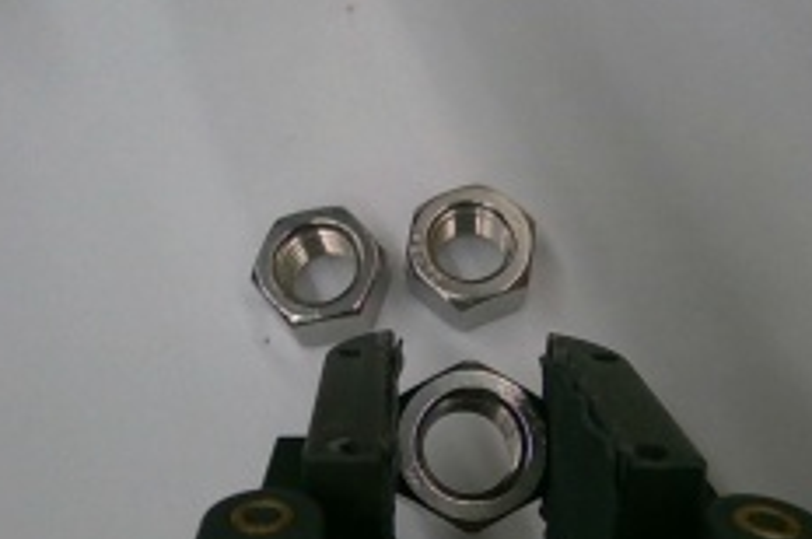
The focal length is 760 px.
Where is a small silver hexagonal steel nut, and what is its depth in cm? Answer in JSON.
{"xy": [320, 232], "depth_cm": 13.0}
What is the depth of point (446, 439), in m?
0.11
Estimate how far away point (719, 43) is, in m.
0.15
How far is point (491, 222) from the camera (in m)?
0.13
